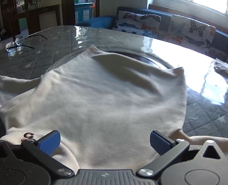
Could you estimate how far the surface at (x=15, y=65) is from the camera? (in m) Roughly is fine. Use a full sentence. From the lens, the surface at (x=15, y=65) is about 0.33 meters away.
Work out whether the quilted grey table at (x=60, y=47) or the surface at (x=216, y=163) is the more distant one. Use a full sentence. Looking at the quilted grey table at (x=60, y=47) and the surface at (x=216, y=163), the one further back is the quilted grey table at (x=60, y=47).
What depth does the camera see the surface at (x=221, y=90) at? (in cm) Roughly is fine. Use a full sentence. The estimated depth of the surface at (x=221, y=90) from the camera is 28 centimeters.
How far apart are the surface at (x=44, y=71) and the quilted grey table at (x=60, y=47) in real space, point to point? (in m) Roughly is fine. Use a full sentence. The straight-line distance between the surface at (x=44, y=71) and the quilted grey table at (x=60, y=47) is 0.17 meters.
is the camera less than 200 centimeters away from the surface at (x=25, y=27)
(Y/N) N
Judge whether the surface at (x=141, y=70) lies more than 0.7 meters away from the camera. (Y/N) N
